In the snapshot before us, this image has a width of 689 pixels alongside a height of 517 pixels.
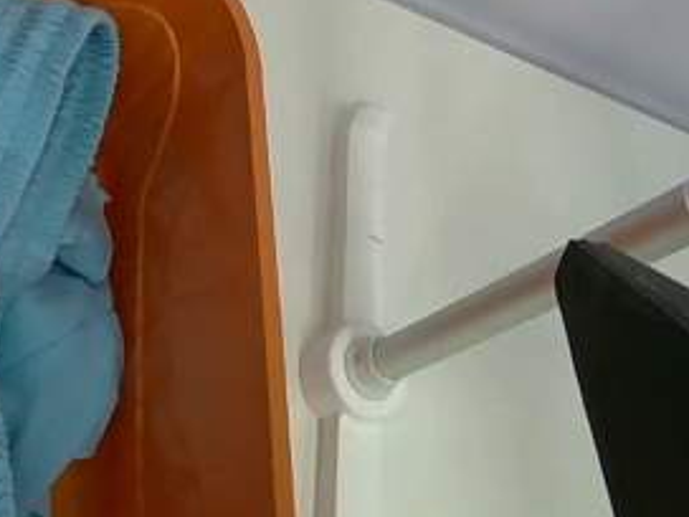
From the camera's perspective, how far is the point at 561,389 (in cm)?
67.7

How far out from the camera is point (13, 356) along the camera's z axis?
417 mm

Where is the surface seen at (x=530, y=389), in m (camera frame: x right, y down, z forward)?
(0.120, 0.083, 0.662)

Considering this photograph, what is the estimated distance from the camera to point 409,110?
27.83 inches

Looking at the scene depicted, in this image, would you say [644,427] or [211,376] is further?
[211,376]

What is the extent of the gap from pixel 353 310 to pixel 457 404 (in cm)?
9.4

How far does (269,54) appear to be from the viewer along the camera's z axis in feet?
2.151

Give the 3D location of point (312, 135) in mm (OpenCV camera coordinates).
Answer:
(-21, -81, 646)

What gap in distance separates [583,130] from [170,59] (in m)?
0.449

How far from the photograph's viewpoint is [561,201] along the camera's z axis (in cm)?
75.7

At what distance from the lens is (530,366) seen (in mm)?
670

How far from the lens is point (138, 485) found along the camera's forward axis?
440 millimetres

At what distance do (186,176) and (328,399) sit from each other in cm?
16.8

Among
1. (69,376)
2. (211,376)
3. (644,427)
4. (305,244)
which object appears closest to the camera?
(644,427)

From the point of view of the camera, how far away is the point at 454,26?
78.1 centimetres

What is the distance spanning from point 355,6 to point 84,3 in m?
0.309

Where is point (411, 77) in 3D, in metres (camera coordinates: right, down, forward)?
(0.049, -0.134, 0.723)

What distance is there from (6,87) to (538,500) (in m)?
0.405

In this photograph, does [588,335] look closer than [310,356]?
Yes

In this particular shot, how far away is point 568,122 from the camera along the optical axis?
0.800 meters

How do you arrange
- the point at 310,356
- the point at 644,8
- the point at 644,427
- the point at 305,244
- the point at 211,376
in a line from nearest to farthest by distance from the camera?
the point at 644,427
the point at 211,376
the point at 310,356
the point at 305,244
the point at 644,8

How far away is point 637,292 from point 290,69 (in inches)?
21.85

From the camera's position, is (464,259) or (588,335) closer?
(588,335)
